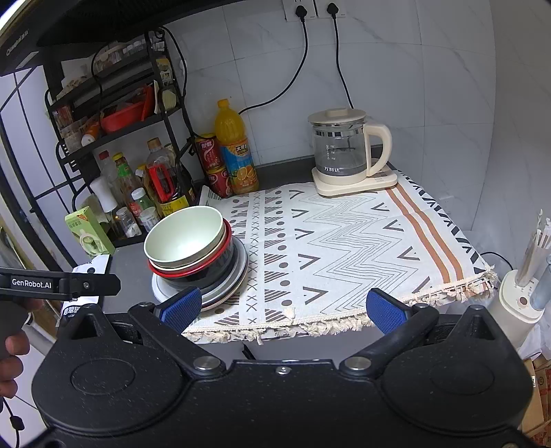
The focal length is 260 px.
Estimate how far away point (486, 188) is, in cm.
88.7
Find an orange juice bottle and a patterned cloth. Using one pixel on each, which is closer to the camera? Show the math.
Orange juice bottle: at (228, 123), depth ≈ 62.3 cm
Patterned cloth: at (318, 252), depth ≈ 50.3 cm
Comparison: 50.3 < 62.3
Closer to the camera: patterned cloth
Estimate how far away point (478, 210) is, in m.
0.977
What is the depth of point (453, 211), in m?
0.975
